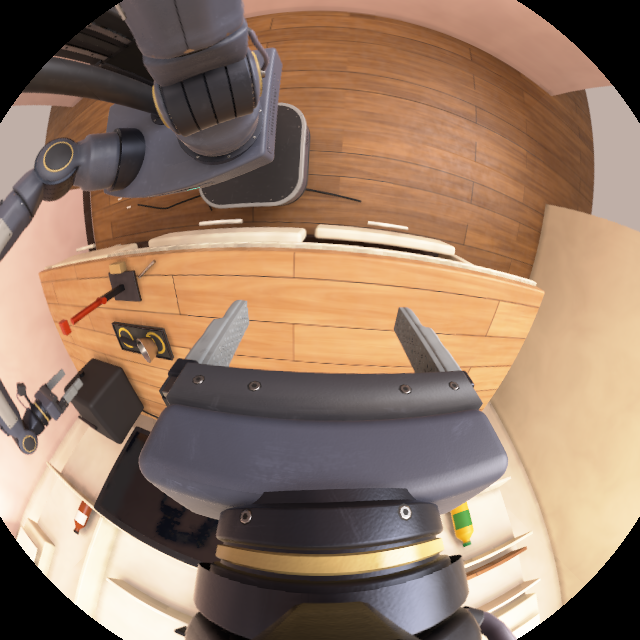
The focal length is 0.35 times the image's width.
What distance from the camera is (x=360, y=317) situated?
54.4 centimetres

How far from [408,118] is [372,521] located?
138.1 cm

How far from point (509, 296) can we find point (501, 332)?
12.4 centimetres

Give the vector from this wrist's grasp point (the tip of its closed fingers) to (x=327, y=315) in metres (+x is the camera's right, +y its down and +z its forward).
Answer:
(0.016, -0.007, 0.382)

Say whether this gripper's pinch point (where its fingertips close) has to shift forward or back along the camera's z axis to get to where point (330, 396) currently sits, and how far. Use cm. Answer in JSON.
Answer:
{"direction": "back", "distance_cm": 9.6}

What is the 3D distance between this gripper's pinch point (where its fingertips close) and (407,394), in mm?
103

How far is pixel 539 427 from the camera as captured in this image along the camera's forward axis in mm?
867

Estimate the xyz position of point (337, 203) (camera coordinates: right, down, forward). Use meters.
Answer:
(0.089, -0.591, 1.042)

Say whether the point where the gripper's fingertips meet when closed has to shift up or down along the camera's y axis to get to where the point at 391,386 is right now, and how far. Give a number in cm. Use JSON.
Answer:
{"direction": "down", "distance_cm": 2.6}

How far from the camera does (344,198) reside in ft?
3.371

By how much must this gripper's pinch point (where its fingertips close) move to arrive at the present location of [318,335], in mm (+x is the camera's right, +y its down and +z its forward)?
(-6, 43, 411)

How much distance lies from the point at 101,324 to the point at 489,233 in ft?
6.645

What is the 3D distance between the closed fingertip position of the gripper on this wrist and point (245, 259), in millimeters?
386

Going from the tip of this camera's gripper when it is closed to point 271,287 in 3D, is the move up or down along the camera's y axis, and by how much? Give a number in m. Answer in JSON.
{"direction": "up", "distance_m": 0.072}

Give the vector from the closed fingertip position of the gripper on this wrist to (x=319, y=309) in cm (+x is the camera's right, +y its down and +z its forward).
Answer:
(-0.3, -2.1, 37.5)

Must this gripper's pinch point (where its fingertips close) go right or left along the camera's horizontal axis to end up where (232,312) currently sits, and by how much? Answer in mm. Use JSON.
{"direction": "left", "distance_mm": 59}

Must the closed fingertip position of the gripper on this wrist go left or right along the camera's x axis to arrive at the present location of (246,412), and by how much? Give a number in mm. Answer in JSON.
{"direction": "left", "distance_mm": 24}

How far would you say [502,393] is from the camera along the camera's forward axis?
133.8 centimetres

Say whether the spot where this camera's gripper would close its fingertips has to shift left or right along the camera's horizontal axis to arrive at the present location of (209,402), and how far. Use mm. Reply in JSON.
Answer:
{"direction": "left", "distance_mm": 36}

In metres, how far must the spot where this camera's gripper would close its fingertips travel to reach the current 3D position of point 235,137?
0.311
